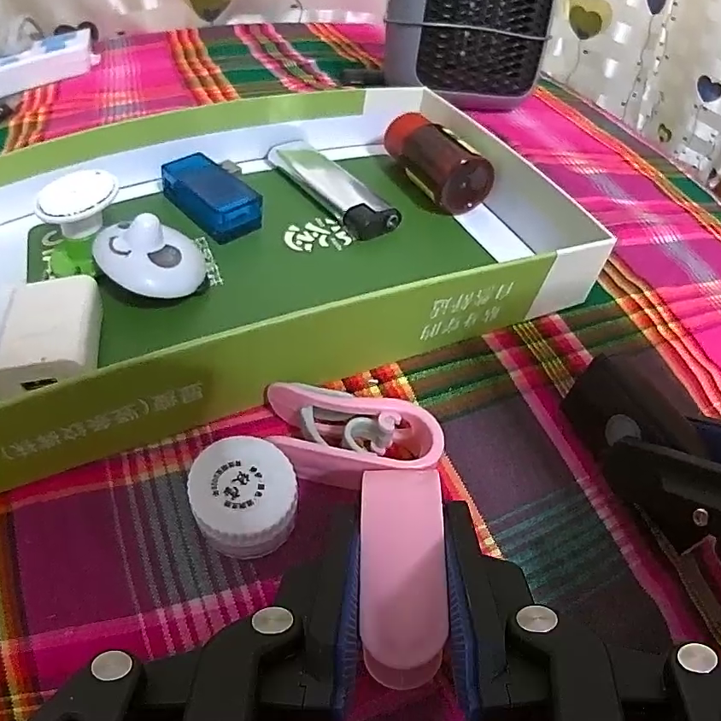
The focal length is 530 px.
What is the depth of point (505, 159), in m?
0.225
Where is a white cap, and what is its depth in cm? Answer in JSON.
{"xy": [242, 482], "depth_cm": 11.9}
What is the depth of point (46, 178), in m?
0.184
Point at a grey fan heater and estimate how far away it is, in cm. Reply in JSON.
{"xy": [470, 3], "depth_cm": 26.7}
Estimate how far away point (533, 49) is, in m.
0.302
